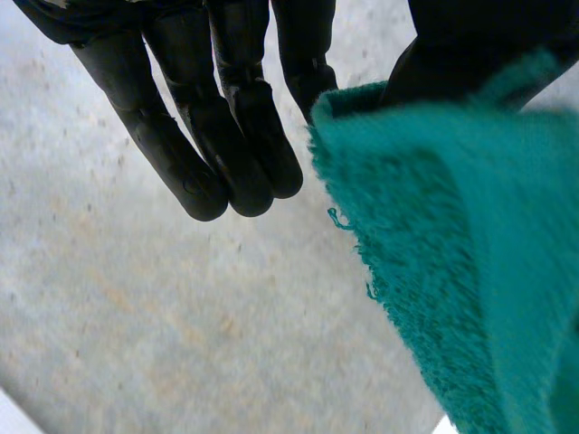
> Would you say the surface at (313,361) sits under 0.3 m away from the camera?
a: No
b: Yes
a
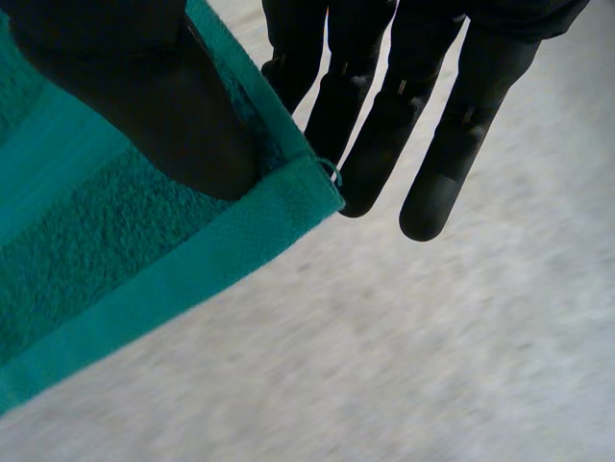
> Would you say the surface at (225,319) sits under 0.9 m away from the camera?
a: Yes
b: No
a
